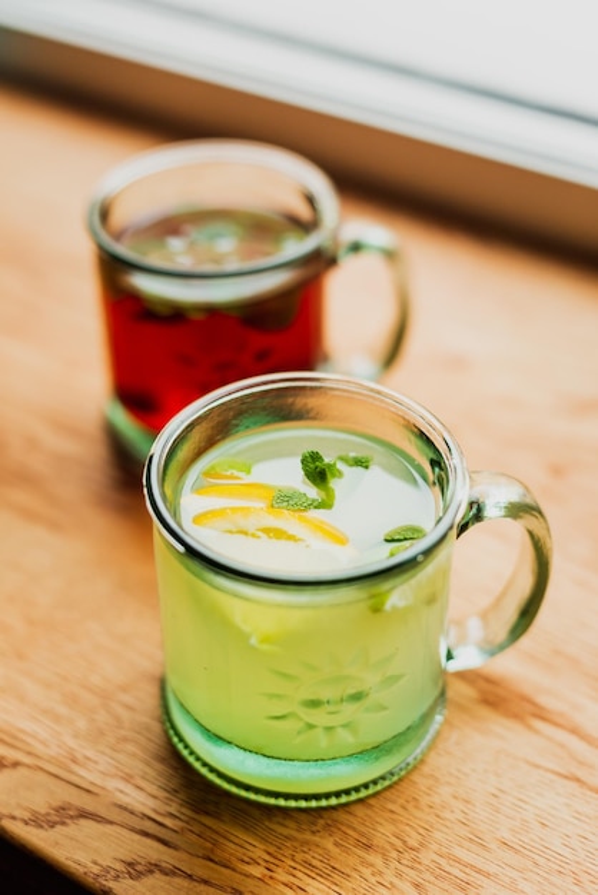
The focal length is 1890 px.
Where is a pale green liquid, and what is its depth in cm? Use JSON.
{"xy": [314, 635], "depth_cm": 48.7}
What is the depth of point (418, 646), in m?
0.51
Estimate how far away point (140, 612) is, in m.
0.59
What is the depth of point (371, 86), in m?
0.82
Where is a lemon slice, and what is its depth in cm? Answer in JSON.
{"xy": [271, 525], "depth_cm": 50.8}
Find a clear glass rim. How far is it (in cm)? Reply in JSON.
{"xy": [298, 578], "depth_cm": 47.3}
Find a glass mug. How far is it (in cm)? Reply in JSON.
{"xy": [328, 629], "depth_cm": 48.6}
